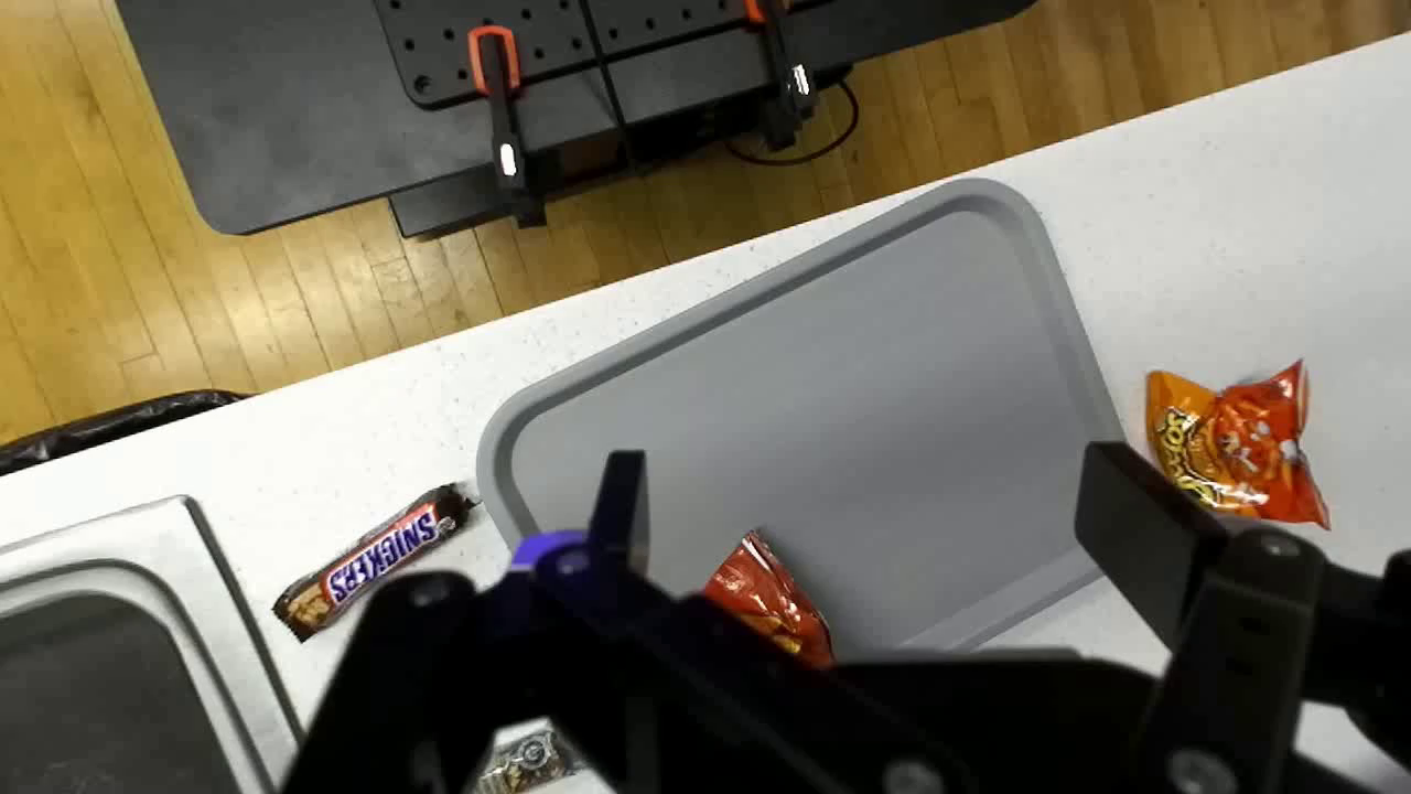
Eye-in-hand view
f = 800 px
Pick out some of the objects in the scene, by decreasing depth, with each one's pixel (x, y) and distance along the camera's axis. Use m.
- black trash bag: [34, 449]; 0.802 m
- orange snack bag: [1236, 449]; 0.569 m
- gray plastic tray: [906, 407]; 0.559 m
- red snack bag: [752, 583]; 0.533 m
- black clamp: [796, 103]; 0.527 m
- black clamp: [494, 60]; 0.506 m
- metal sink: [131, 658]; 0.503 m
- snickers candy bar: [314, 601]; 0.489 m

